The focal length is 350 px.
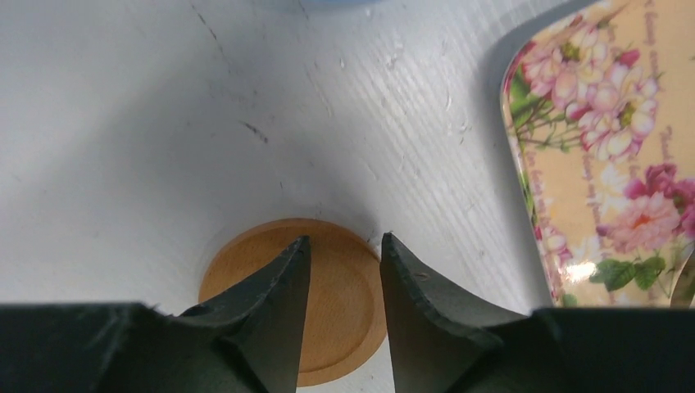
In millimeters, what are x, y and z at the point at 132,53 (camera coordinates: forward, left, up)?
(130, 80, 54)

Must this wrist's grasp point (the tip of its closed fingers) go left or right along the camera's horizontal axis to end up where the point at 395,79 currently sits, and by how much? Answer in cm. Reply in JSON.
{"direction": "right", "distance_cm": 2.0}

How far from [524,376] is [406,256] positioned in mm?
77

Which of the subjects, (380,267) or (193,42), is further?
(380,267)

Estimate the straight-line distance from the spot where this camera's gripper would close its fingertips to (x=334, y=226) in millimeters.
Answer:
11

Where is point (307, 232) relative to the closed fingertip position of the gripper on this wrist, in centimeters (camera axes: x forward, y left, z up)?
(0.6, 1.6, 0.3)

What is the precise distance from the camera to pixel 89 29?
0.415ft

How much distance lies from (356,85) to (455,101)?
0.135 ft

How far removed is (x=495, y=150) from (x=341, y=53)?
77mm

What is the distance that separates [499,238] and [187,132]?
0.478 feet

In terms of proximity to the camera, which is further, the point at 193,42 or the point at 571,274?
the point at 571,274

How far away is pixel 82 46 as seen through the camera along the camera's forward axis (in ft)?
0.420

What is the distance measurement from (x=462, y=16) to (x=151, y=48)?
4.64 inches

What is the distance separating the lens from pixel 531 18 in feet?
0.446

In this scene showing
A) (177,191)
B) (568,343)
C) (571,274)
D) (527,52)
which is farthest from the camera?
(571,274)

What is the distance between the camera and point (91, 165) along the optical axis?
0.466ft

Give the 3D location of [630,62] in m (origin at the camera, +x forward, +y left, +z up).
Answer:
(0.142, -0.114, 0.055)

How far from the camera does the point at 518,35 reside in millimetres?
138

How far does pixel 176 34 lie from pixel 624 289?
234mm

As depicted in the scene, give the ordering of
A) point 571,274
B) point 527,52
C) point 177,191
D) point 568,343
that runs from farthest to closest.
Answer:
point 571,274 → point 177,191 → point 527,52 → point 568,343

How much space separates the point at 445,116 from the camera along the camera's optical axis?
0.146 metres

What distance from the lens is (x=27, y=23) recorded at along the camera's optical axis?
12.5cm

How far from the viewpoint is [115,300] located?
162 millimetres

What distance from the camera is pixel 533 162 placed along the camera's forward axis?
15.3cm

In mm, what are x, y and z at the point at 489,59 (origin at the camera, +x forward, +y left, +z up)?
(140, -56, 56)

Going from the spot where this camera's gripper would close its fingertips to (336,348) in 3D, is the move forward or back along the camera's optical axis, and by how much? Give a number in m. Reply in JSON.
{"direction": "forward", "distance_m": 0.025}

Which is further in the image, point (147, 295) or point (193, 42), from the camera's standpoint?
point (147, 295)
